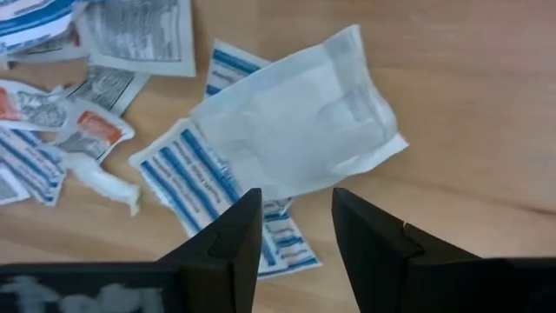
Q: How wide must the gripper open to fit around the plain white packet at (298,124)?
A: 3.0 inches
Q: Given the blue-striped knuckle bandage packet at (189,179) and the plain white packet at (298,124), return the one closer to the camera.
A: the plain white packet
